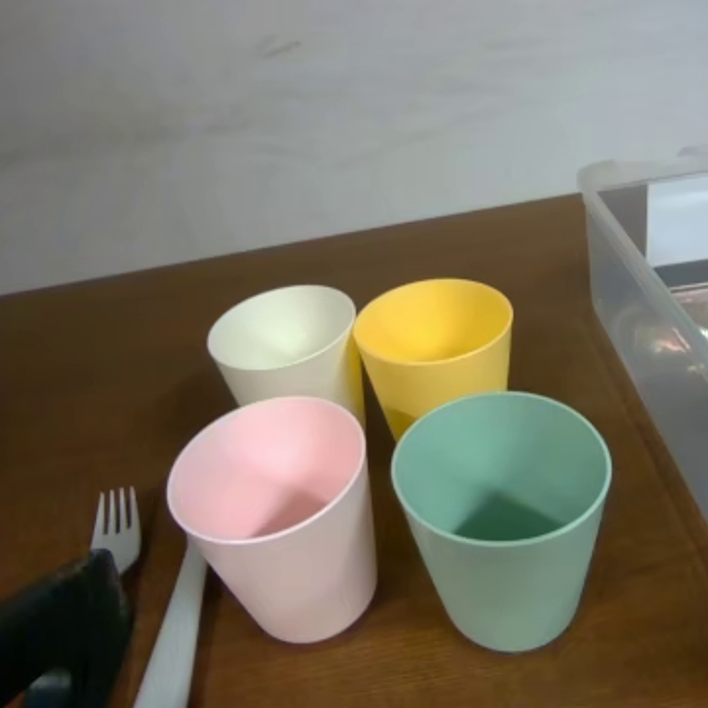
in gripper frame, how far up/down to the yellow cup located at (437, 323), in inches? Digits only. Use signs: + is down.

2.5

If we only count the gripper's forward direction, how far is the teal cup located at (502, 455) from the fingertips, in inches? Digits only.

6.0

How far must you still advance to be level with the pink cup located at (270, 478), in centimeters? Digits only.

16.0

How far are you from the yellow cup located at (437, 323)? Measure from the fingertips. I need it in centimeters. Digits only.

25.6

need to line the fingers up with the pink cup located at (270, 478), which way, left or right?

left

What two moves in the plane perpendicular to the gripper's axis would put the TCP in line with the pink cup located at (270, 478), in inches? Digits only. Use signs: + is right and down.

[-2.9, 4.0]

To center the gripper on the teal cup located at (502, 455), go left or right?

right

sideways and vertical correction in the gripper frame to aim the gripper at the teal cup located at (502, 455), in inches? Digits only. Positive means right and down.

[1.1, 3.3]

